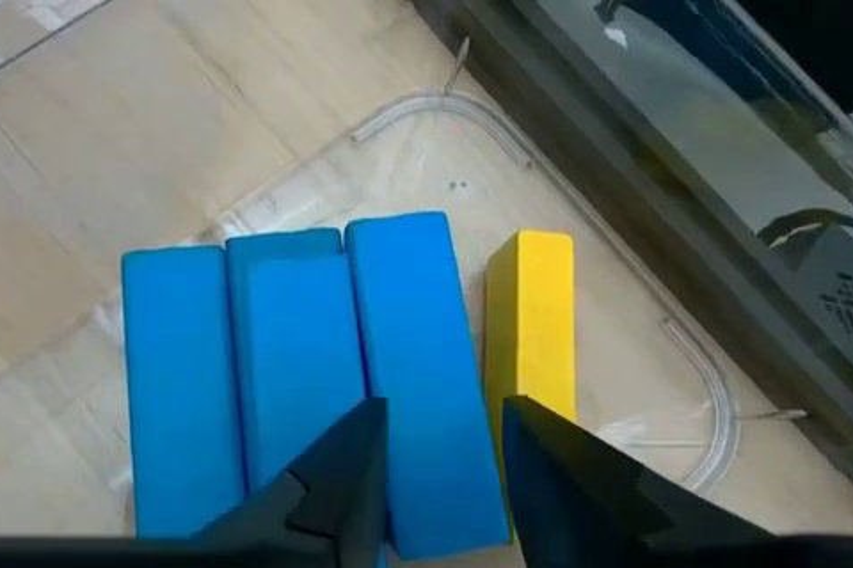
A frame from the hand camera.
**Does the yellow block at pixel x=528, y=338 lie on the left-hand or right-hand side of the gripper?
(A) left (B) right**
(B)

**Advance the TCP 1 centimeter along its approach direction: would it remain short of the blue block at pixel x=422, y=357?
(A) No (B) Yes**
(B)

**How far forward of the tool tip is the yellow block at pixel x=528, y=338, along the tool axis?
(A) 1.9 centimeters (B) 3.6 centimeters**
(B)

